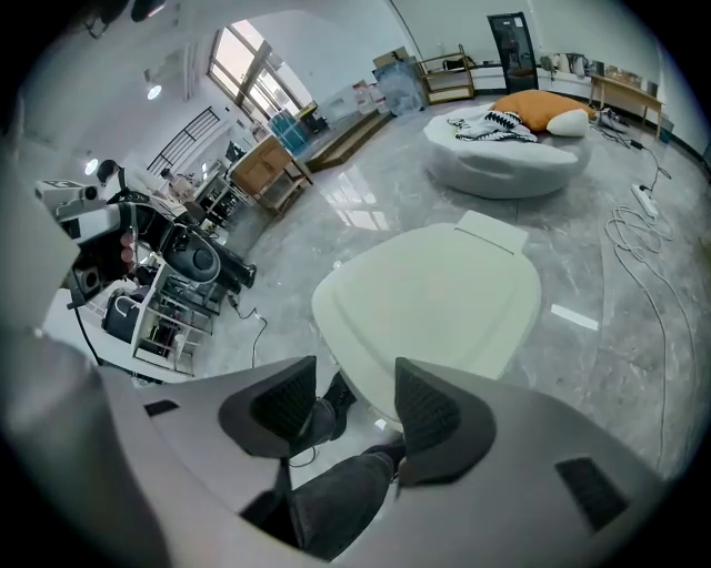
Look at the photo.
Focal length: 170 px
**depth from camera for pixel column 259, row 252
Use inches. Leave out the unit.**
67.0

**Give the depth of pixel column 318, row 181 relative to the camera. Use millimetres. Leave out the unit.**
1841

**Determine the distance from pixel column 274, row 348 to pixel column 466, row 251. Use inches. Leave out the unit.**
40.4

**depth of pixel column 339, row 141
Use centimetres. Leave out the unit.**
190.5

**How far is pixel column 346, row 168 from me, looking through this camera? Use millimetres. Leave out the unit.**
1634

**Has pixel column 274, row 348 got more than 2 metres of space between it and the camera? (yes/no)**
no

